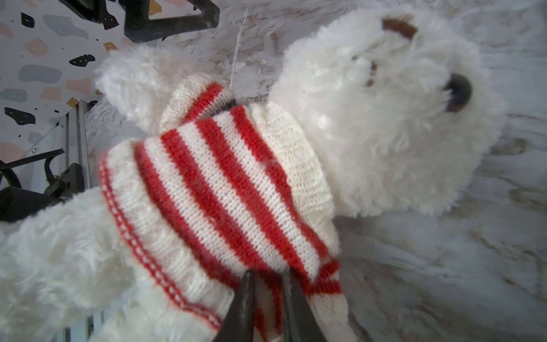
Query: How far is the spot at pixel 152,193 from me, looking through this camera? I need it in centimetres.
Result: Approximately 8.9 centimetres.
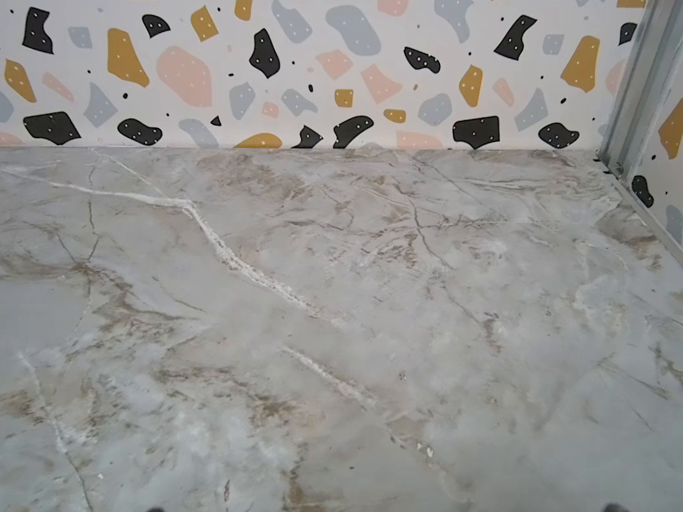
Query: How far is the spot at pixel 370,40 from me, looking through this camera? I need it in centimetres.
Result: Approximately 47.2 centimetres.
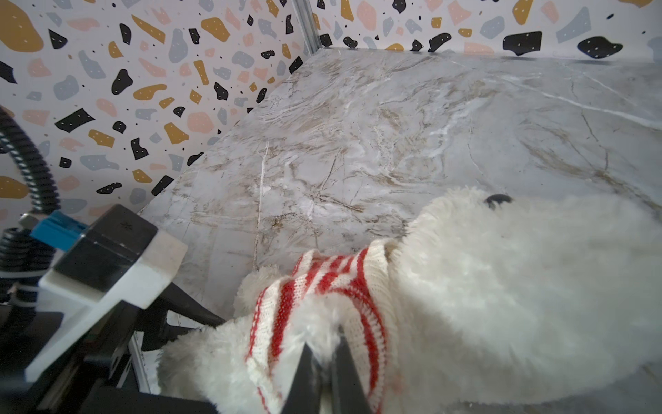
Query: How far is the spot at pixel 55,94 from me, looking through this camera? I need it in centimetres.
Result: Approximately 42.1 centimetres.
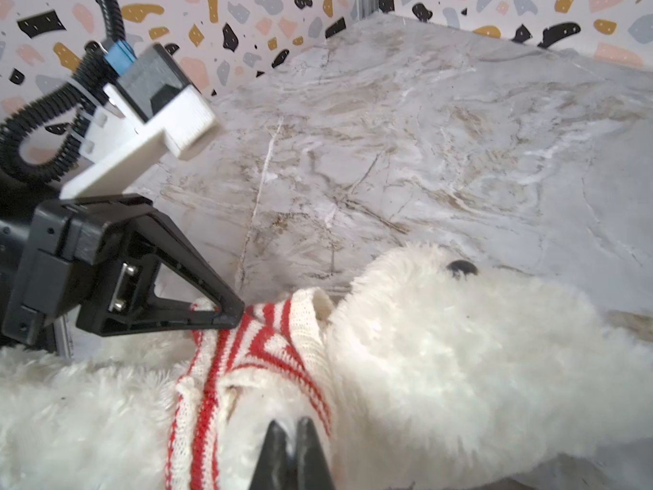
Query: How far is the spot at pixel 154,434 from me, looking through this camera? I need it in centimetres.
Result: Approximately 13.4 centimetres.
